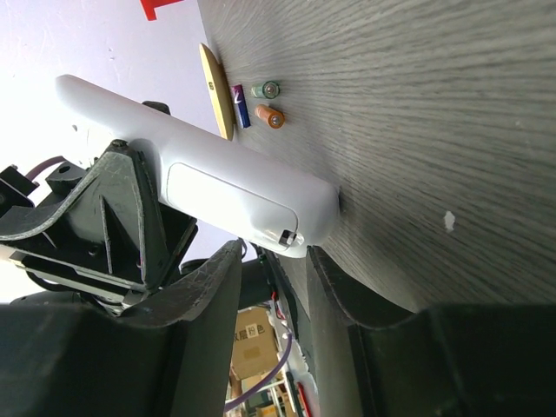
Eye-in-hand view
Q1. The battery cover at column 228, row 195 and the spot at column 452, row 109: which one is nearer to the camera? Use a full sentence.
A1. The battery cover at column 228, row 195 and the spot at column 452, row 109 differ in depth, and the closer of them is the spot at column 452, row 109.

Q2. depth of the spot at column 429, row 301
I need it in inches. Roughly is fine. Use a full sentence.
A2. In this image, the depth of the spot at column 429, row 301 is roughly 4in.

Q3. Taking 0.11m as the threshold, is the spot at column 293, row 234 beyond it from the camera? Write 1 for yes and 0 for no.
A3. 1

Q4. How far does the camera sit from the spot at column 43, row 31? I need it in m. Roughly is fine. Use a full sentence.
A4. Relative to the camera, the spot at column 43, row 31 sits at a depth of 0.55m.

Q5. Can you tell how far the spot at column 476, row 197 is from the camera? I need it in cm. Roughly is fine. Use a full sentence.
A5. Measured from the camera, the spot at column 476, row 197 is 7cm away.

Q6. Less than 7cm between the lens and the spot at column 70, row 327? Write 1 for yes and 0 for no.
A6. 1

